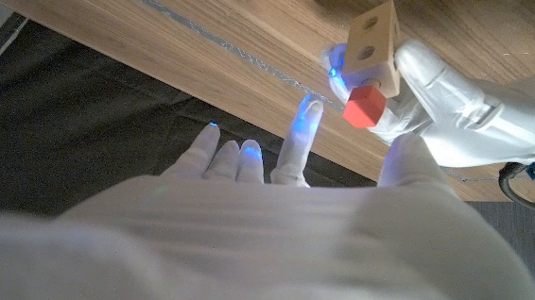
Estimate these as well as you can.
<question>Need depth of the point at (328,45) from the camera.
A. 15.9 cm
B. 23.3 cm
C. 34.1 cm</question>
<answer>C</answer>
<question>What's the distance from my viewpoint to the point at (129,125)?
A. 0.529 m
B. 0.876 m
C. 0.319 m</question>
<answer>A</answer>
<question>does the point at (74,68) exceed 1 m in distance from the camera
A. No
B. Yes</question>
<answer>A</answer>
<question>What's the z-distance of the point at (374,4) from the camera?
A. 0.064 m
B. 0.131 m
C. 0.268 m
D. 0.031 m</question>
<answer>C</answer>
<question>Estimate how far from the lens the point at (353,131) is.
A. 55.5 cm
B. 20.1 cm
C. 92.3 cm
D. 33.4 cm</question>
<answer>A</answer>
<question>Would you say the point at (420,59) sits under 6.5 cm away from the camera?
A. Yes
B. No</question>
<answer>B</answer>
